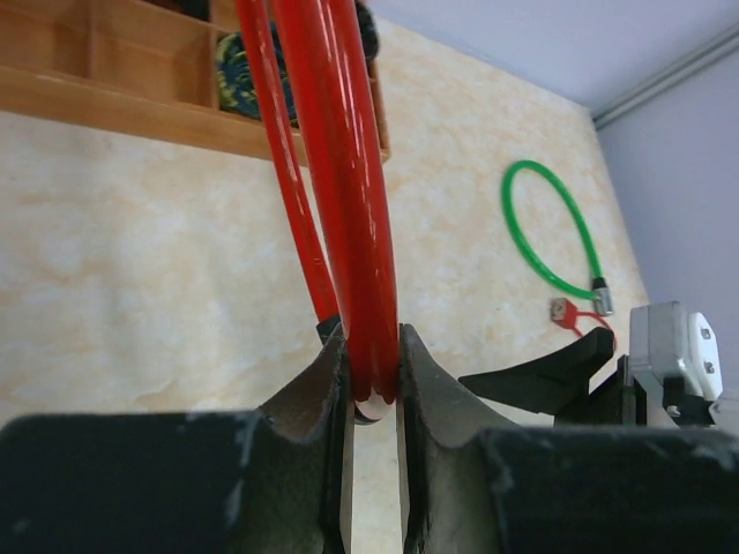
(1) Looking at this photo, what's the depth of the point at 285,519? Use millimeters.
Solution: ~51 mm.
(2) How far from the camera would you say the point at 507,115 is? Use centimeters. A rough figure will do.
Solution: ~69 cm.
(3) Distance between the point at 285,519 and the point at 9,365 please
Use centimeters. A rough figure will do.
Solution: ~31 cm.
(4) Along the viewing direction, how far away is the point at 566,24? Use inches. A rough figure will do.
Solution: ~26 in.
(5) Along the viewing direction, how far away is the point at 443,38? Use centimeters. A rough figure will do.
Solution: ~65 cm.
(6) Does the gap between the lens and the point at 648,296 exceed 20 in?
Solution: Yes.
